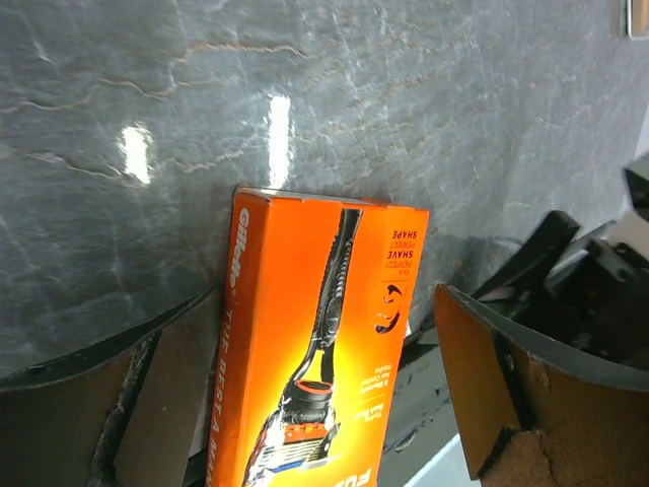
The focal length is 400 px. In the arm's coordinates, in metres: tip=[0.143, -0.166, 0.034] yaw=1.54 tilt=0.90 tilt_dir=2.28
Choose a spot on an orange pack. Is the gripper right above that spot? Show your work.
Orange pack: at (322, 268)
Going straight down, the gripper lands at: (312, 287)
Offset right in the picture ≈ 0.005 m
Offset up in the picture ≈ 0.007 m
Picture right, in the arm's axes = (cos(yaw), sin(yaw)) = (cos(1.54), sin(1.54)) = (0.031, 1.000)
Picture up, in the arm's axes = (-sin(yaw), cos(yaw)) = (-1.000, 0.031)
Move = offset right × picture right + offset up × picture up = 0.005 × (0.031, 1.000) + 0.007 × (-1.000, 0.031) = (-0.007, 0.005) m
New position = tip + move = (0.143, -0.166) + (-0.007, 0.005) = (0.136, -0.161) m
Length of the move = √((-0.007)² + 0.005²) = 0.009 m
Lined up (within 0.02 m)? 0.009 < 0.02, so yes
